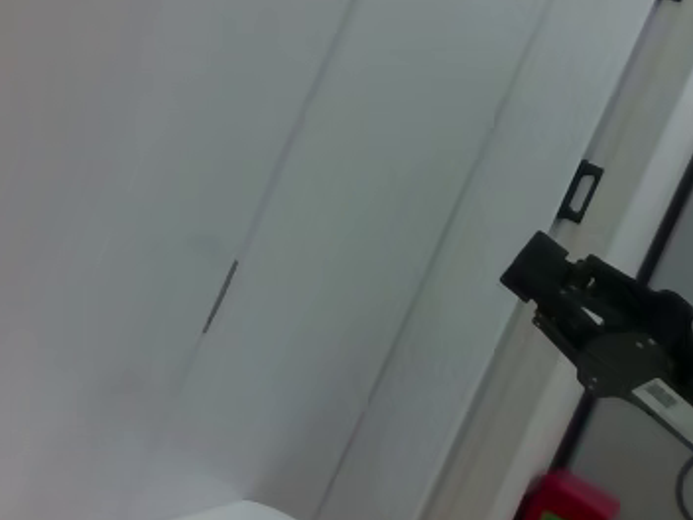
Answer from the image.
1. Pixel (28, 379): less than 1 meter from camera? (Y/N)
Y
2. Compute the depth difference, pixel (325, 213) minus pixel (109, 215). I need it in meters.
Estimated 0.216 meters.
3. How far is pixel (109, 215) located from pixel (28, 379) (meters)?
I get 0.073 meters.
4. Find the distance between pixel (60, 22) and the camera. I need it in meters.
Pixel (60, 22) sits about 0.398 meters away.
5. If I'm looking through this camera, how far away is pixel (438, 446) (meters)?
It's roughly 1.162 meters from the lens.
6. Check: pixel (398, 310) nearer than 0.4 meters to camera? (Y/N)
N
